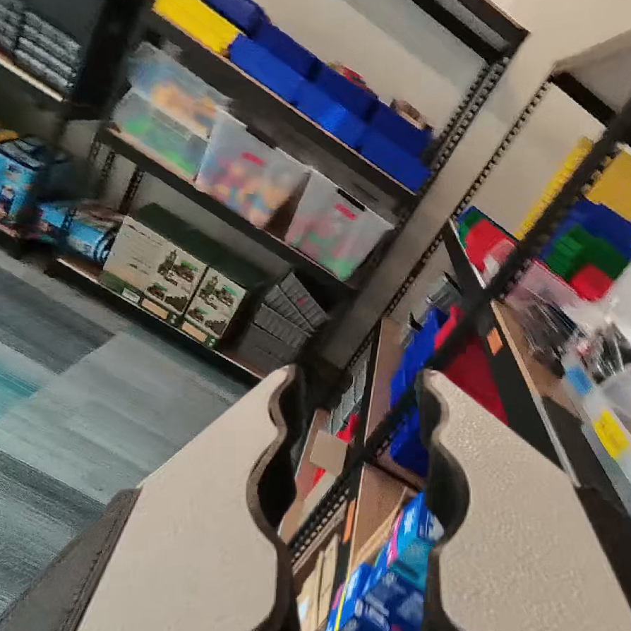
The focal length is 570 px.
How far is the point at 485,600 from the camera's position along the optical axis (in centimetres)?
6.7

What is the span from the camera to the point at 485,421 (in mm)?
106

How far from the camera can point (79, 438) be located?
1885 mm

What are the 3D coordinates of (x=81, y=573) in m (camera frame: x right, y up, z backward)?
(-0.032, -0.037, -0.077)

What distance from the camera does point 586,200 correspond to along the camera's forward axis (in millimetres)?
1960

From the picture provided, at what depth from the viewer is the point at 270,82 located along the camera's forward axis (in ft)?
7.793

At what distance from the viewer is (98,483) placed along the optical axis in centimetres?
175.1

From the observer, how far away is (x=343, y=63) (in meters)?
2.872

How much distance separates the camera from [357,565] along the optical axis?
3.322ft

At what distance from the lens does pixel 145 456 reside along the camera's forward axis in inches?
77.34
